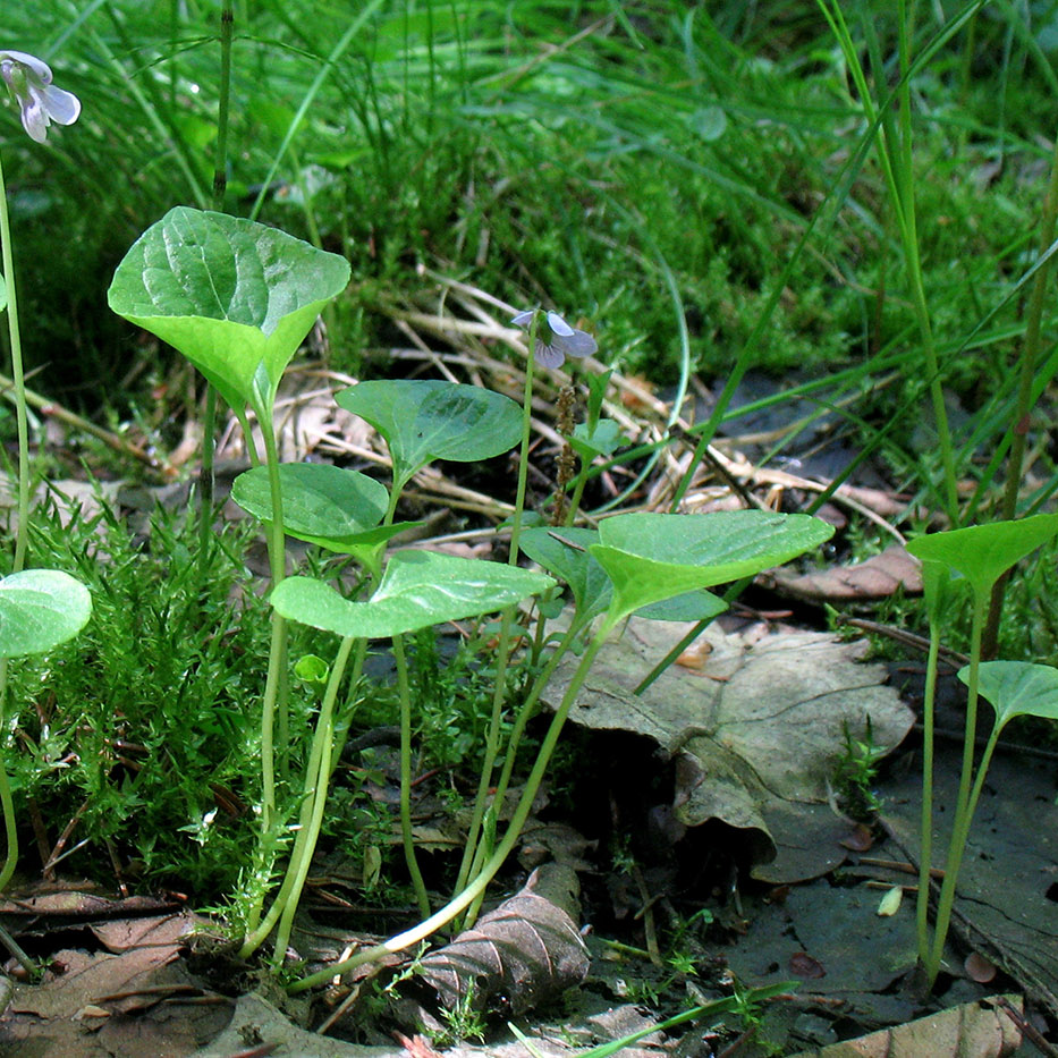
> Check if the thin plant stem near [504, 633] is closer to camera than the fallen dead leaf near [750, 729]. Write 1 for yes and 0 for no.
1
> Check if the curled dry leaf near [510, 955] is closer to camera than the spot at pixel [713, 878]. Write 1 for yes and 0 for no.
1
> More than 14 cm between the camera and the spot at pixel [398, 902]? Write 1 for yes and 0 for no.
1
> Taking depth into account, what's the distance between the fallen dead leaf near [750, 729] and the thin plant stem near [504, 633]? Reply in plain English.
They're about 7.2 cm apart.
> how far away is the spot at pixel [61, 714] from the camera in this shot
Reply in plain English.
The depth is 21.6 cm.
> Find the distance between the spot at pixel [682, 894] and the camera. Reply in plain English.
Depth: 22.5 cm.
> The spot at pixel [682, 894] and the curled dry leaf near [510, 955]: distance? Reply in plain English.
I get 4.5 cm.
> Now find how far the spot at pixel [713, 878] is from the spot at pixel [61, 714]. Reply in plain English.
approx 11.1 cm
